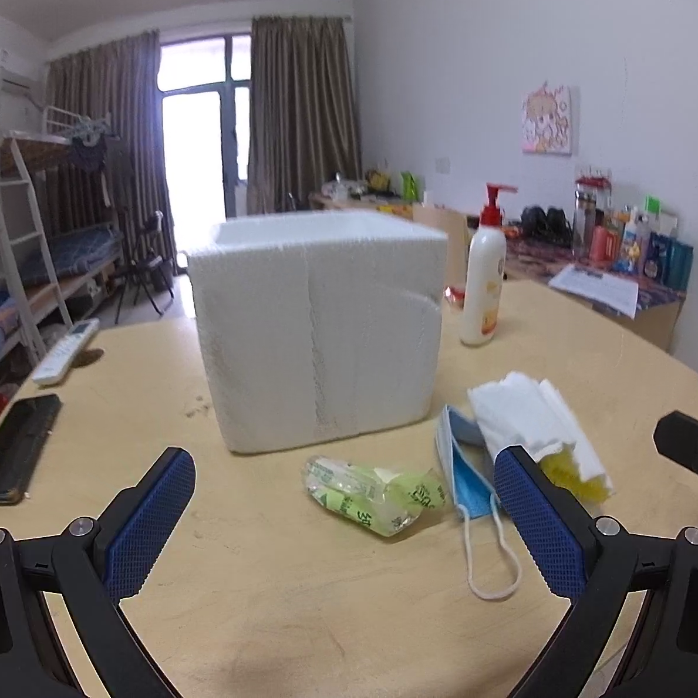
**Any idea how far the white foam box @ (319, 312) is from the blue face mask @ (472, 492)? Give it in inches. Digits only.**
6.4

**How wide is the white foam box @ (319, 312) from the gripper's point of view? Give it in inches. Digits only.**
6.7

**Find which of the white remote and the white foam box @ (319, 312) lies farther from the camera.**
white remote

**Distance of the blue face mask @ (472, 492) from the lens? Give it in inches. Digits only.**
8.7

